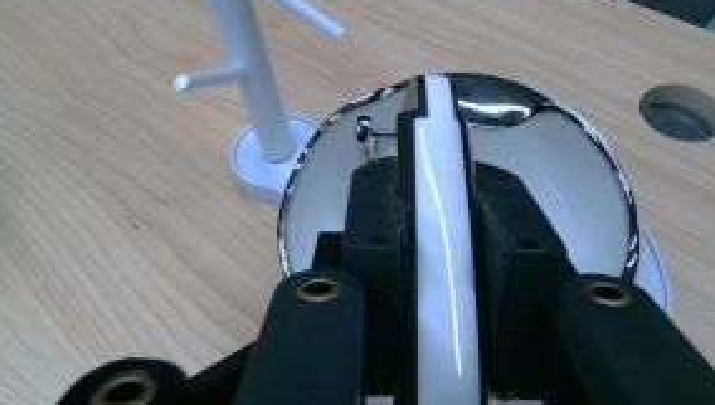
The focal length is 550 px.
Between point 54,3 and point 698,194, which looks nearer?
point 698,194

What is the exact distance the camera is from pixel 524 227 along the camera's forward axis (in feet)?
0.268

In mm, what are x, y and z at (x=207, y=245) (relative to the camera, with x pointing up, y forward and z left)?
(-24, 315, 84)

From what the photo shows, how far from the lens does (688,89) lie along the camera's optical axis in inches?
13.29

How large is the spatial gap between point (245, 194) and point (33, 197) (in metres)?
0.137

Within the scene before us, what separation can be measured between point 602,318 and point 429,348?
2.5 cm

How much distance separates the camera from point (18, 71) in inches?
16.83

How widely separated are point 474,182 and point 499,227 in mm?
16

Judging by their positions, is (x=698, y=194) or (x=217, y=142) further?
(x=217, y=142)

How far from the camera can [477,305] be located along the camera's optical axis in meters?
0.084

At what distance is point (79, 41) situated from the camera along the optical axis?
1.445 feet

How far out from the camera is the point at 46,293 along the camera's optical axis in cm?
31.0

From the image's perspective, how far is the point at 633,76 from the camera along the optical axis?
34.6 centimetres

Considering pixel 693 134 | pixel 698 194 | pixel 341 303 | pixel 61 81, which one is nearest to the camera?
pixel 341 303

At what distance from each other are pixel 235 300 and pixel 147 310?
1.85 inches

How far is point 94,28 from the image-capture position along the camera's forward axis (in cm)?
44.7

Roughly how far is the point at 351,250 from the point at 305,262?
133mm

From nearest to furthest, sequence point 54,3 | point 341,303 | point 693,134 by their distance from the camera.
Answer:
point 341,303, point 693,134, point 54,3

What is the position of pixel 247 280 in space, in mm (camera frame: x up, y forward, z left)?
(-42, 298, 58)

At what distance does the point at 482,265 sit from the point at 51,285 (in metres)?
0.296

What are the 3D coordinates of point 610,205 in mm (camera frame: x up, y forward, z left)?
(-1, 189, -90)

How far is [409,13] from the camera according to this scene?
410mm

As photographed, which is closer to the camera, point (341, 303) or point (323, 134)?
point (341, 303)
